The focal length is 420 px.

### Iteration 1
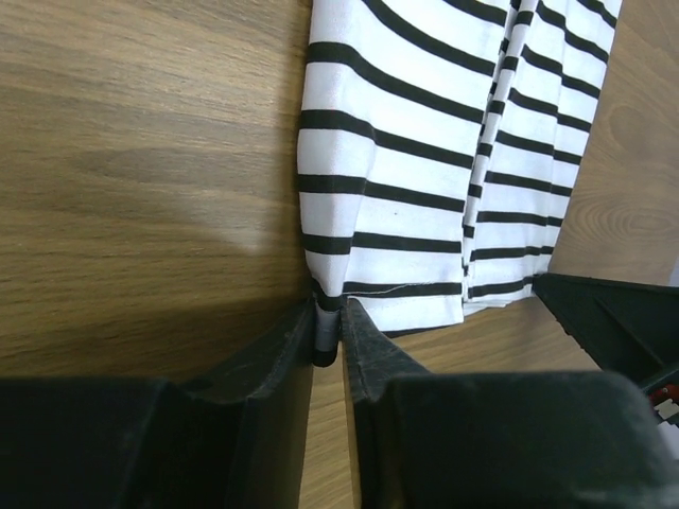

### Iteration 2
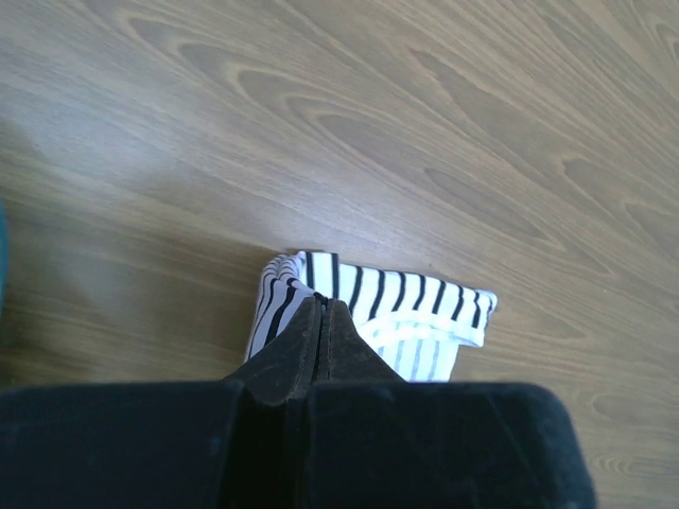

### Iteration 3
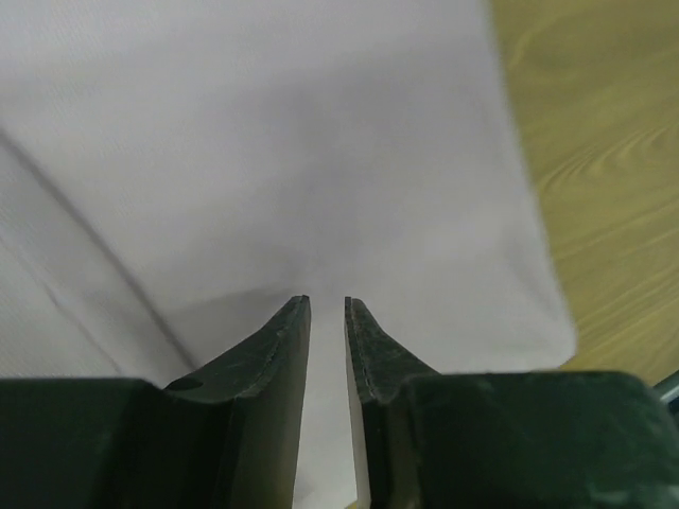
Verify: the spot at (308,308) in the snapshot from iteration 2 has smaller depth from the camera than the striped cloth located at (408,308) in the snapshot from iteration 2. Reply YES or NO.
YES.
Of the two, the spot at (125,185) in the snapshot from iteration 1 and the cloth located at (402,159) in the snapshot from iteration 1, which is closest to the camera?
The spot at (125,185) in the snapshot from iteration 1.
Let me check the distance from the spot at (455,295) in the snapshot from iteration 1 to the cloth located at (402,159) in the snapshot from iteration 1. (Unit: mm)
Approximately 69 mm.
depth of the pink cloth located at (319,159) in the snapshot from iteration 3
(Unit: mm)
Approximately 167 mm.
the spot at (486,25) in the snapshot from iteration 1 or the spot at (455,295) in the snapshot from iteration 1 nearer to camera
The spot at (486,25) in the snapshot from iteration 1.
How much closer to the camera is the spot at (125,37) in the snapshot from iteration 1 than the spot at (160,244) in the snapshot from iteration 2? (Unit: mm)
158 mm.
